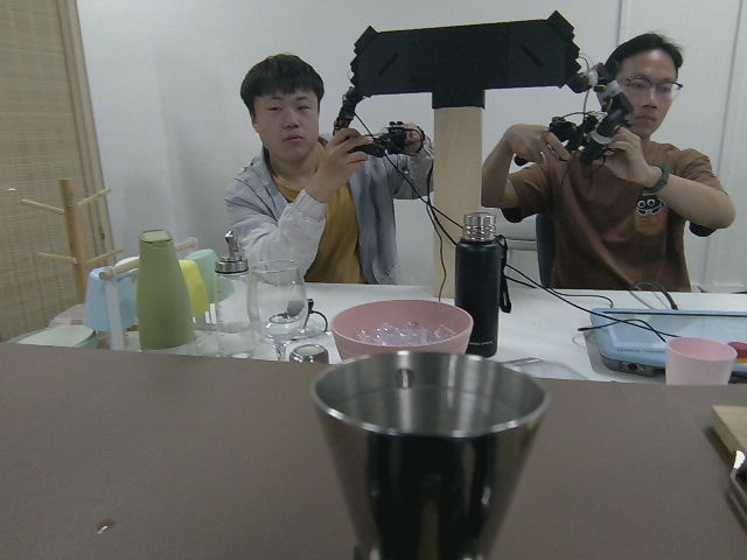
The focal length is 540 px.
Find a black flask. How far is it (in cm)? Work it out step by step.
Position in the image: (479, 247)
Edge pixels: (455, 284), (500, 284)
Span in the image = 500 - 455 = 45 px
True span ≈ 6.9 cm
Depth = focal length × true span / span in the image = 540 × 6.9 / 45 = 82.8 cm
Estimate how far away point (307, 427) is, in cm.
47.2
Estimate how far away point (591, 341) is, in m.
0.897
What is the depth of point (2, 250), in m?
1.606
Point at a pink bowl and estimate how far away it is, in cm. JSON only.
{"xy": [398, 312], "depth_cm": 83.7}
